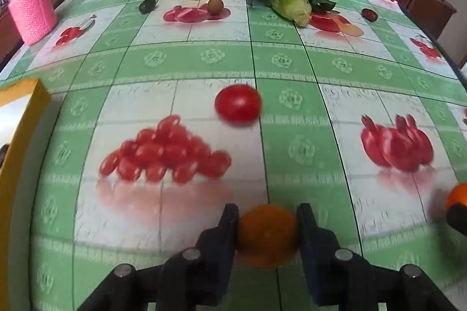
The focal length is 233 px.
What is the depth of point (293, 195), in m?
0.15
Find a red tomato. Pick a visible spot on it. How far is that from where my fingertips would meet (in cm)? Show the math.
Where the fingertips would meet: pixel (265, 210), depth ≈ 13.1 cm
Red tomato: pixel (238, 105), depth ≈ 14.9 cm
Forward = object depth − fingertip depth = 14.9 − 13.1 = 1.8 cm
Right of the fingertips ≈ -1.8 cm
Down from the fingertips ≈ -6.4 cm
Distance = √(forward² + right² + down²) = √(1.8² + (-1.8)² + (-6.4)²) = 6.9 cm
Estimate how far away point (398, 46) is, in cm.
28.6
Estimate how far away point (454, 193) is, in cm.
12.9
